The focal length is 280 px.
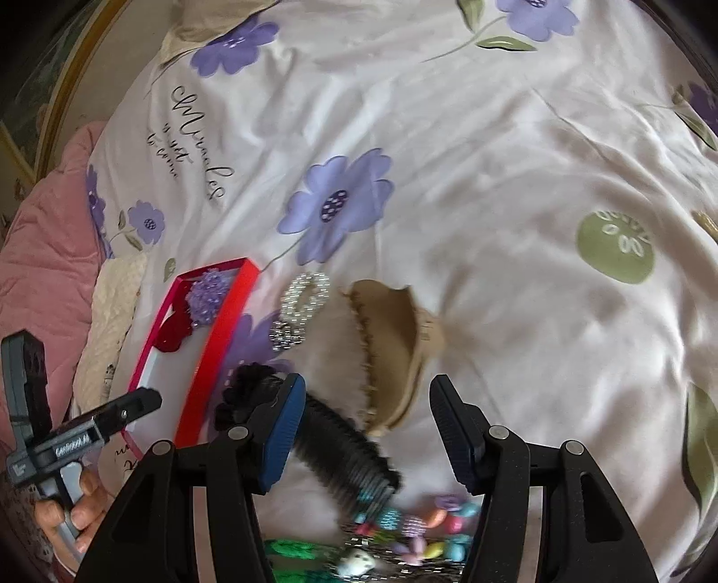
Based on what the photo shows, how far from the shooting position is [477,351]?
15.6cm

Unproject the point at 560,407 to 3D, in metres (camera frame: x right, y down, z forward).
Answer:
(0.104, 0.053, 0.113)

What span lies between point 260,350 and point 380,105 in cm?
35.4

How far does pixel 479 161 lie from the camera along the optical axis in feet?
0.750

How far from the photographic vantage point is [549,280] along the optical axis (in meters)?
0.149

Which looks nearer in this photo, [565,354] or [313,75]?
[565,354]

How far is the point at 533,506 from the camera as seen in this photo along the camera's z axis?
92 millimetres

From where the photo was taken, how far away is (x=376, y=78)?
299mm

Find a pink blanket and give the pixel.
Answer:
(41, 251)

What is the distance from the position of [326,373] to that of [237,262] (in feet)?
0.694

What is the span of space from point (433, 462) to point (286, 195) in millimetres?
365

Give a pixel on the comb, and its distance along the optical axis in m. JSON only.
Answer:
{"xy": [346, 453], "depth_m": 0.155}

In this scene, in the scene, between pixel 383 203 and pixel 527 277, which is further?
pixel 383 203

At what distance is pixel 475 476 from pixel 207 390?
0.275 metres

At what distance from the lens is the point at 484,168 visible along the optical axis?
223 millimetres

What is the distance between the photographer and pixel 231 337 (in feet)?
0.942

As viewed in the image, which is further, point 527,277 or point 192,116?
point 192,116

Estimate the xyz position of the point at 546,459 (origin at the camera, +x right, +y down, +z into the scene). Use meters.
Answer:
(0.056, 0.047, 0.062)

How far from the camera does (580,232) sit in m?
0.149

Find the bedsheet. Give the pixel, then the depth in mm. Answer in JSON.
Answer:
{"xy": [494, 157], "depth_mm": 222}
